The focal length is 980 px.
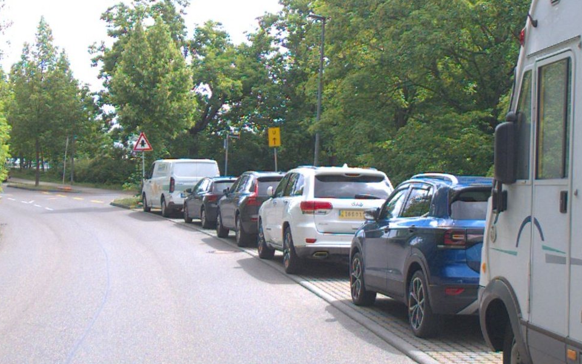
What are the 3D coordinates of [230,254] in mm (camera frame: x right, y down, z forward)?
(-1306, 1471, 20934)

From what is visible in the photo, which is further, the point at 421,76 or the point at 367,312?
the point at 421,76

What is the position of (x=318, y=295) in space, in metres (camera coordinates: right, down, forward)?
(0.38, 1.51, 13.68)

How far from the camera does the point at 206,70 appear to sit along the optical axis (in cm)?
5843

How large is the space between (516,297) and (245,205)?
52.4 ft

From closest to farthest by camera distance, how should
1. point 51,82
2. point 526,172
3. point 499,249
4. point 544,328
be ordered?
point 544,328 < point 526,172 < point 499,249 < point 51,82

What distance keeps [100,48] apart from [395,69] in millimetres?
39231

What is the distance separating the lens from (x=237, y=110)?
60665mm

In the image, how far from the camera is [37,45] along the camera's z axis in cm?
5847

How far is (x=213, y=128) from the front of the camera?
206 ft

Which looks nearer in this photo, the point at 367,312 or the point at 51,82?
the point at 367,312

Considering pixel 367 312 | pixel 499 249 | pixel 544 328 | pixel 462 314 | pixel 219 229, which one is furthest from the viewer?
pixel 219 229

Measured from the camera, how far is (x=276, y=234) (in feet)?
58.1

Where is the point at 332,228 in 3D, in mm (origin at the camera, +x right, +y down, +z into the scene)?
(649, 695, 15589)

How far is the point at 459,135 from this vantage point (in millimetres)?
26782

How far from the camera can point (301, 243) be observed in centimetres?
1578

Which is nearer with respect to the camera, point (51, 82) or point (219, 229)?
point (219, 229)

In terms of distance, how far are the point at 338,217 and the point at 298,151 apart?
2068 inches

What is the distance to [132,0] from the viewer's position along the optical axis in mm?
59721

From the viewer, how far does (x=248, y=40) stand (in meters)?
65.9

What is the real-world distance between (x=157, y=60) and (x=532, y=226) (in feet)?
120

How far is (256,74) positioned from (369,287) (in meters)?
47.4

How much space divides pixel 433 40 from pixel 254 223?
22.2ft
